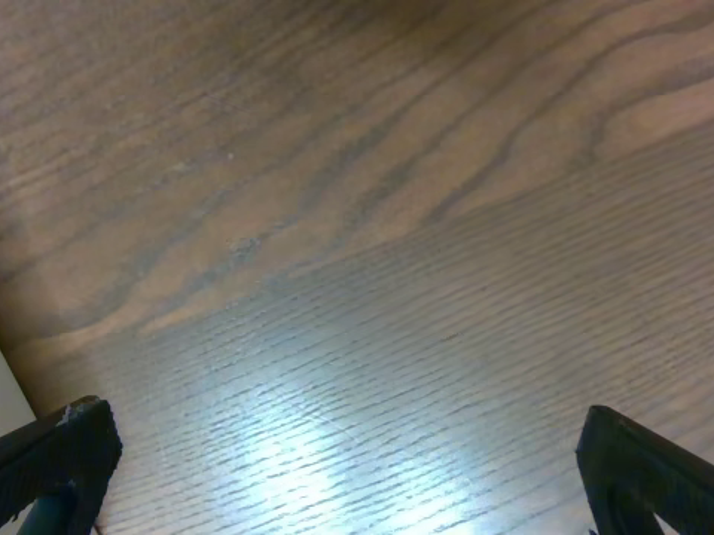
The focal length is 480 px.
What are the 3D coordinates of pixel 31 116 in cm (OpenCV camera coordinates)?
(-14.6, -6.8, 21.0)

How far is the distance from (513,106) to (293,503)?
0.701 ft

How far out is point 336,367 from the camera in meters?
0.228

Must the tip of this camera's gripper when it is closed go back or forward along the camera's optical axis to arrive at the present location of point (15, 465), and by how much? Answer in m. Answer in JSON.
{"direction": "back", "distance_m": 0.028}

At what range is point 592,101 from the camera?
0.672ft

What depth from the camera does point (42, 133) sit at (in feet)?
0.693

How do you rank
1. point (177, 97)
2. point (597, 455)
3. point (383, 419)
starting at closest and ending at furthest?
point (597, 455)
point (177, 97)
point (383, 419)

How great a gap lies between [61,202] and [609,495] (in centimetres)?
23.4

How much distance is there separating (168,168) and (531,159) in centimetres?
16.0

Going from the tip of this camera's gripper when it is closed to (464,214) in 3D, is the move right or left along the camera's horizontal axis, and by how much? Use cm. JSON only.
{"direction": "right", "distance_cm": 5.1}

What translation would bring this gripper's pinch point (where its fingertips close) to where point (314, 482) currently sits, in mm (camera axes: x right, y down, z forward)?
(-18, 72, 143)

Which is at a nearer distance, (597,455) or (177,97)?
(597,455)

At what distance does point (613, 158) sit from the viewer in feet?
0.685

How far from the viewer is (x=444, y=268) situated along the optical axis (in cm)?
21.9

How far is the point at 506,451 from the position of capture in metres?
0.234

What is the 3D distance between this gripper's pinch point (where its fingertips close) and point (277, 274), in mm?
134

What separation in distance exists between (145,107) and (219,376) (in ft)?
0.419

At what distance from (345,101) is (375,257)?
0.069m

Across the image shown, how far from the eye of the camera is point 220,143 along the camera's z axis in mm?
211

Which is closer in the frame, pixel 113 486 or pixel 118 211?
pixel 118 211

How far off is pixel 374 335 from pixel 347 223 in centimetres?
5.3

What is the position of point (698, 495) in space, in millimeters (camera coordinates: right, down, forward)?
(46, 31, 67)

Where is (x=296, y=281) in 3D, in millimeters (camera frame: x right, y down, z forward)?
(-28, 6, 221)

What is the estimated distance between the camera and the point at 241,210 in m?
0.216

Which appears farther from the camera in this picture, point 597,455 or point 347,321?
point 347,321

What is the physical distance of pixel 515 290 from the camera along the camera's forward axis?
0.721 ft

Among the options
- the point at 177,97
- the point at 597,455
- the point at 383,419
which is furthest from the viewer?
the point at 383,419
